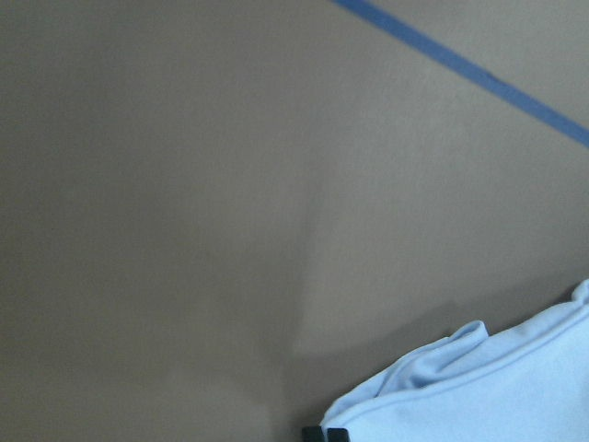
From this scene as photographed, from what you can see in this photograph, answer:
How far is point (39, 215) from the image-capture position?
0.571 ft

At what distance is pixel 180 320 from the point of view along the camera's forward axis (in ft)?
0.597

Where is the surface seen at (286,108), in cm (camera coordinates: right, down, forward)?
(-0.4, -5.5, 20.3)

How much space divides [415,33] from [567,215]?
0.424ft

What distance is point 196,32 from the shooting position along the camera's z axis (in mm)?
196

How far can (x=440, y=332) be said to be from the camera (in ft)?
0.688

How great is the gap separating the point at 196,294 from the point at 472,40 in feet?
0.639

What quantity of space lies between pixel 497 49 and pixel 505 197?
82 mm

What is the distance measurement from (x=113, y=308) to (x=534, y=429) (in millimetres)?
213

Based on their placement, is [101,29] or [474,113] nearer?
[101,29]

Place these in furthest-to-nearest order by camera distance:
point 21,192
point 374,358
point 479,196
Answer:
point 479,196
point 374,358
point 21,192

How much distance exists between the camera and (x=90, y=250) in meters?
0.177

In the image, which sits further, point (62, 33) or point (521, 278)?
point (521, 278)

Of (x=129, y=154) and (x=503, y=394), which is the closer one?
(x=129, y=154)

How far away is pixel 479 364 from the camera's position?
0.207 m

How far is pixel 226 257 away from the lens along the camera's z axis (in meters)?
0.190

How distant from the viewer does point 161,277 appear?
18.2 centimetres

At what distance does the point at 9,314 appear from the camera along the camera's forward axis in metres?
0.167

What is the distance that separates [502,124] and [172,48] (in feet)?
0.570

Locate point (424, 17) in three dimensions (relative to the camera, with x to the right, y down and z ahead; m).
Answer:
(0.068, -0.108, 0.225)

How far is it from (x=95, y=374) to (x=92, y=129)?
10.1 centimetres

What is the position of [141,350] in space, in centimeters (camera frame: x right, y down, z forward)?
(-6.4, 5.3, 17.7)

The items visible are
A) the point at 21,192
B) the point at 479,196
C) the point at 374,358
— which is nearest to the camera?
the point at 21,192
